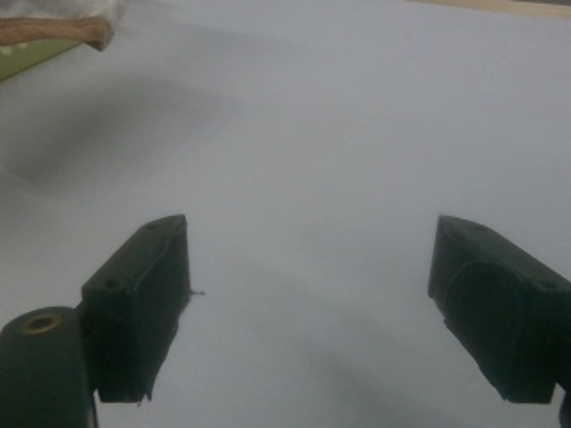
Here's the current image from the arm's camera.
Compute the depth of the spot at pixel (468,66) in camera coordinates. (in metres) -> 0.282 metres
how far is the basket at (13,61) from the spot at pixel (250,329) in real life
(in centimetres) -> 35.2 centimetres
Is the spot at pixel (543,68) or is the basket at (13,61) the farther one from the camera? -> the basket at (13,61)
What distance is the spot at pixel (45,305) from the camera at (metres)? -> 0.168 metres
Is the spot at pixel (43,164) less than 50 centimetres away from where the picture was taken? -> yes
